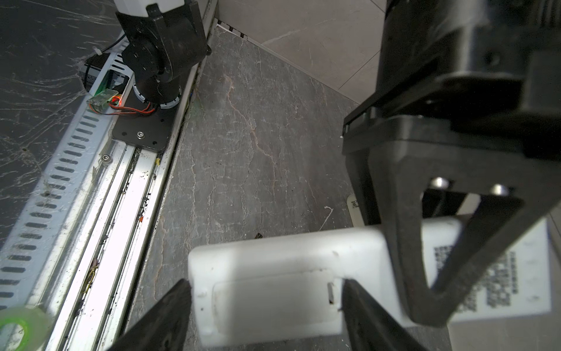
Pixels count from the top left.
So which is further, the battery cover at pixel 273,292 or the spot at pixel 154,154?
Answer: the spot at pixel 154,154
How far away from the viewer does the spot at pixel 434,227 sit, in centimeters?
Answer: 10 centimeters
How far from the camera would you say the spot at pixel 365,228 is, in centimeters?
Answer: 10 centimeters
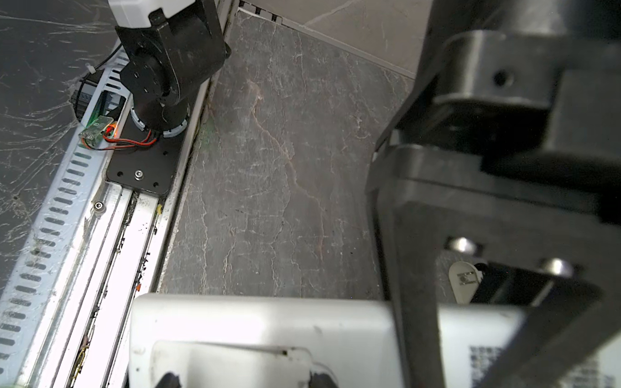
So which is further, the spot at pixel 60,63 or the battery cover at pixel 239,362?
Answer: the spot at pixel 60,63
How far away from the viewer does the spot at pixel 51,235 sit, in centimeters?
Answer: 26 centimeters
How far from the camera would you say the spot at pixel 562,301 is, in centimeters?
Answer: 10 centimeters
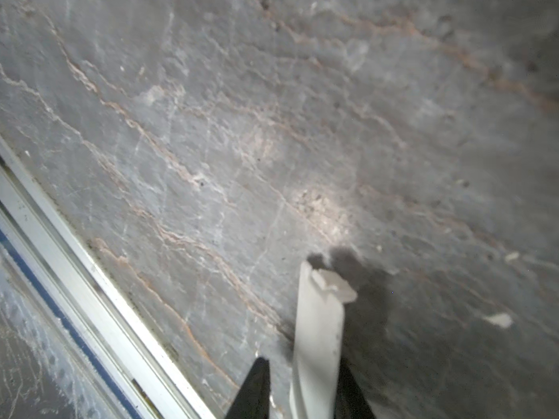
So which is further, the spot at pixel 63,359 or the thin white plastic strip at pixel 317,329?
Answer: the spot at pixel 63,359
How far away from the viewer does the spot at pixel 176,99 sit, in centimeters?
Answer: 10 centimeters
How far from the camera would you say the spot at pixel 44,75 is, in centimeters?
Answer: 13 centimeters
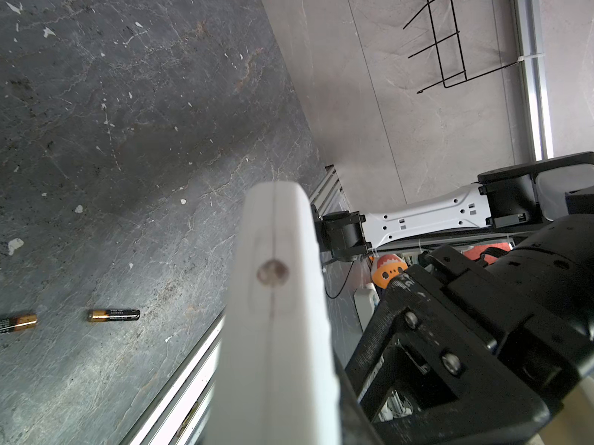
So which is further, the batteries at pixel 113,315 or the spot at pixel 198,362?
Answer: the spot at pixel 198,362
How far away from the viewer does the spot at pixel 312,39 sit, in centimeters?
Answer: 63 centimeters
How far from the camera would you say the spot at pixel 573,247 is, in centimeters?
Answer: 14 centimeters
